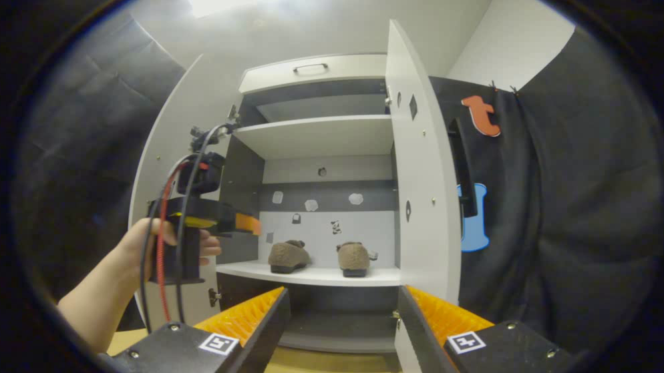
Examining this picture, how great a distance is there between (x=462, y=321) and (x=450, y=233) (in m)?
0.115

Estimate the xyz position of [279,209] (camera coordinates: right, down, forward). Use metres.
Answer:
(-0.196, 0.096, 0.773)

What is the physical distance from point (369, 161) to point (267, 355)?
0.748m

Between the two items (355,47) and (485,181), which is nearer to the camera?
(485,181)

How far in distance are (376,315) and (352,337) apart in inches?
6.73

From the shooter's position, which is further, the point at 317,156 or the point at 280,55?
the point at 280,55

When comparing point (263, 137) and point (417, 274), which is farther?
point (263, 137)

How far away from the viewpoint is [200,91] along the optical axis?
41.7cm

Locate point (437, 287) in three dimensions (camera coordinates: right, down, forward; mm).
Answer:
(110, 119, 181)

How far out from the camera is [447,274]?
163 millimetres

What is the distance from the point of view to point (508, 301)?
0.584m

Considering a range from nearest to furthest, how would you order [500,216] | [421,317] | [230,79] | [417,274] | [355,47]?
[421,317], [417,274], [230,79], [500,216], [355,47]

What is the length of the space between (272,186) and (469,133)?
89.5 centimetres

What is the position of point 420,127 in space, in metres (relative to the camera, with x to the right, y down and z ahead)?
(0.121, -0.095, 0.268)

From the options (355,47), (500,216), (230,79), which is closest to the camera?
(230,79)

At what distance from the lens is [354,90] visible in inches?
25.12

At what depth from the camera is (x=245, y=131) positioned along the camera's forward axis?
0.608 metres

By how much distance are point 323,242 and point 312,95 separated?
22.80 inches

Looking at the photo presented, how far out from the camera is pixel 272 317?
9.8 cm

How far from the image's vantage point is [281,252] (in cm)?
50.5

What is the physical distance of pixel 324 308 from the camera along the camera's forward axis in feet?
2.010

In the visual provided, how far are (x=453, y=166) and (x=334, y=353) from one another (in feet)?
1.713

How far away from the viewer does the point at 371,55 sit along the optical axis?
2.000 ft
